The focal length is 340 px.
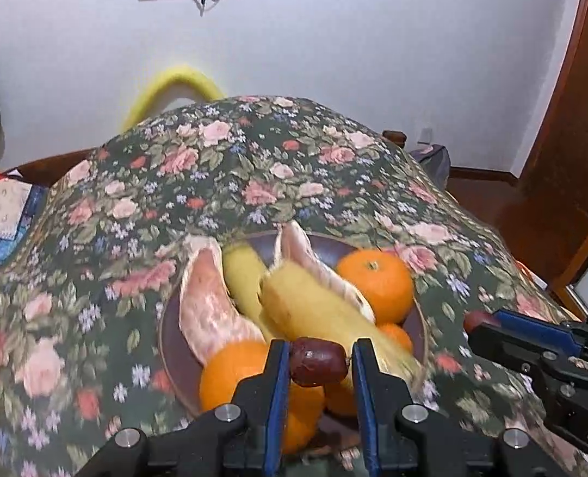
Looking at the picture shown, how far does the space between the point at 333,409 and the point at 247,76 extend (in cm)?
137.9

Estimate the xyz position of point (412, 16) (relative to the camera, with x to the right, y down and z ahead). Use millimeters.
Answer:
(512, -1044, 1229)

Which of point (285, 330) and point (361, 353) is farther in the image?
point (285, 330)

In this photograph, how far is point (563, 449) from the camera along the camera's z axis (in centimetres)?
15.3

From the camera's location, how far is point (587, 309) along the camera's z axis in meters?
0.953

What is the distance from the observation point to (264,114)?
0.579 meters

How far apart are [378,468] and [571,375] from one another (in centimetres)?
10.6

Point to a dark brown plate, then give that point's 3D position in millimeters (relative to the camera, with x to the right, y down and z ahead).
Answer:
[171,343], at (-86, 71, 212)

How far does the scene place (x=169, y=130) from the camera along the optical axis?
0.532 m

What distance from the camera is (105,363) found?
19.7 cm

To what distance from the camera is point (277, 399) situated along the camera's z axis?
3.22 inches

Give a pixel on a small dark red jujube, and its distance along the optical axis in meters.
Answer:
(319, 361), 0.118 meters

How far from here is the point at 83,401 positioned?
171mm

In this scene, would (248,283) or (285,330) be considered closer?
(285,330)

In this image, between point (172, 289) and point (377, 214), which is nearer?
point (172, 289)

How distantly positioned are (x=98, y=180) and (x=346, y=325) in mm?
480

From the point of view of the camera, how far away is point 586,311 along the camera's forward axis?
0.946m

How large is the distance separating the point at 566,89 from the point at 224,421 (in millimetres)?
2345

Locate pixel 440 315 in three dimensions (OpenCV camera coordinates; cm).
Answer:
(12.5, 6.5, 26.1)
